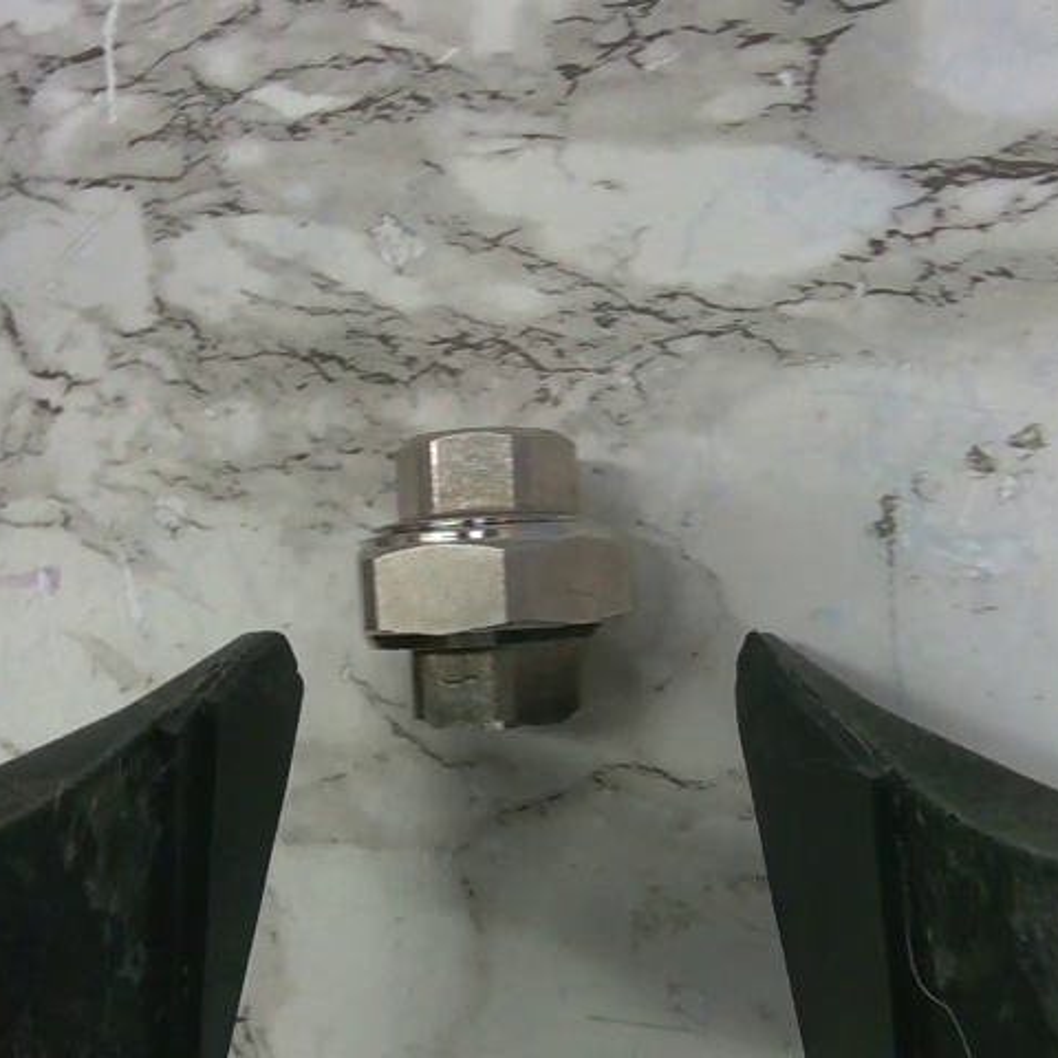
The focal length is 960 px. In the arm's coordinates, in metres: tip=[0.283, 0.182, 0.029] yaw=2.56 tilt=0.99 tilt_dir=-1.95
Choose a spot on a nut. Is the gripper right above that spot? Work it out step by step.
Nut: at (472, 472)
Where the gripper would land: (511, 656)
Gap right in the picture ≈ 0.000 m
Gap up in the picture ≈ 0.027 m
Picture right, in the arm's axes = (cos(yaw), sin(yaw)) = (cos(2.56), sin(2.56)) = (-0.836, 0.549)
Picture up, in the arm's axes = (-sin(yaw), cos(yaw)) = (-0.549, -0.836)
Move = gap right × picture right + gap up × picture up = 0.000 × (-0.836, 0.549) + 0.027 × (-0.549, -0.836) = (-0.015, -0.023) m
New position = tip + move = (0.283, 0.182) + (-0.015, -0.023) = (0.268, 0.159) m
Distance to move = √((-0.015)² + (-0.023)²) = 0.027 m
Lined up (within 0.02 m)? 0.027 ≥ 0.02, so no
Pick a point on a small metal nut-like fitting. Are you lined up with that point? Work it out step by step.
Small metal nut-like fitting: at (490, 574)
Where the gripper would land: (511, 656)
Gap right in the picture ≈ 0.006 m, after correcting for the viewing angle (in raw pixels, the point is left of the landing spot)
Gap up in the picture ≈ 0.012 m
Picture right, in the arm's axes = (cos(yaw), sin(yaw)) = (cos(2.56), sin(2.56)) = (-0.836, 0.549)
Picture up, in the arm's axes = (-sin(yaw), cos(yaw)) = (-0.549, -0.836)
Move = gap right × picture right + gap up × picture up = 0.006 × (-0.836, 0.549) + 0.012 × (-0.549, -0.836) = (-0.012, -0.007) m
New position = tip + move = (0.283, 0.182) + (-0.012, -0.007) = (0.271, 0.175) m
Distance to move = √((-0.012)² + (-0.007)²) = 0.014 m
Lined up (within 0.02 m)? 0.014 < 0.02, so yes
